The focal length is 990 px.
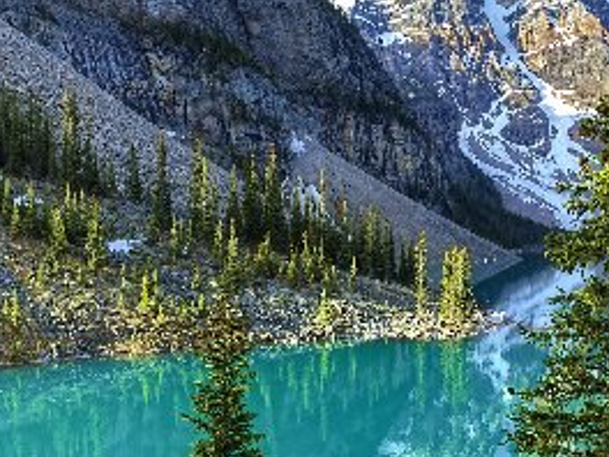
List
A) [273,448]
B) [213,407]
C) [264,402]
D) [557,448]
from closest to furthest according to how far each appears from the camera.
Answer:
[557,448] < [213,407] < [273,448] < [264,402]

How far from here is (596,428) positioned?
597 inches

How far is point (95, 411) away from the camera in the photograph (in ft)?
208

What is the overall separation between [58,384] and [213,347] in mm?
51103

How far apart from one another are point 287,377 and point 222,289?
185 feet

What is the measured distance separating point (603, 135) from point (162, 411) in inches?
2060

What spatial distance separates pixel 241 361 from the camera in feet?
78.2

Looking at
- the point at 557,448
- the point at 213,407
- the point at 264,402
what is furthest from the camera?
the point at 264,402

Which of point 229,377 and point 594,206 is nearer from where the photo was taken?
point 594,206

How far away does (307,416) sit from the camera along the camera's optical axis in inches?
2635

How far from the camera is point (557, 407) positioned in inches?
624

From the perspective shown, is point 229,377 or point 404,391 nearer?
point 229,377

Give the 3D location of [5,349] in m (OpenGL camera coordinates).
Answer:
(-23.22, -9.44, -75.25)

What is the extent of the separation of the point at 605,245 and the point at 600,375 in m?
2.01

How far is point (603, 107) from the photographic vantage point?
603 inches

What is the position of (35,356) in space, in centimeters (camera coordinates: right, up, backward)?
(-2122, -1014, -7667)

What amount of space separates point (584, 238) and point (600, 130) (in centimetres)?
169

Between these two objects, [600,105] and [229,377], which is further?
[229,377]

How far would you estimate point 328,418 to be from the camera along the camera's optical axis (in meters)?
67.1

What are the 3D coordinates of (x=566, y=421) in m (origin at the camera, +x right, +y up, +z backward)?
(3.84, -2.86, -15.24)

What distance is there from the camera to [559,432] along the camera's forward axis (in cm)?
1507

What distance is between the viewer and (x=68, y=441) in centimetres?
5614

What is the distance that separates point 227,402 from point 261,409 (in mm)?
44633
